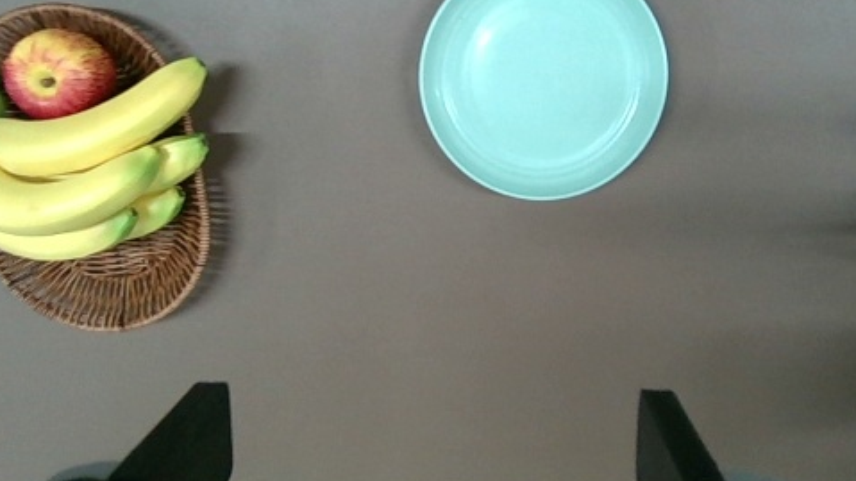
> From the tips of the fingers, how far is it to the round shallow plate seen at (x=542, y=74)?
Straight-line range from the fingertips to the round shallow plate seen at (x=542, y=74): 43.6 centimetres.
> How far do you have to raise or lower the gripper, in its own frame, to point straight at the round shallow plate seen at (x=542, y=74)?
The up/down move of the end effector in its own frame that lines it up with the round shallow plate seen at (x=542, y=74) is 10.2 centimetres up.
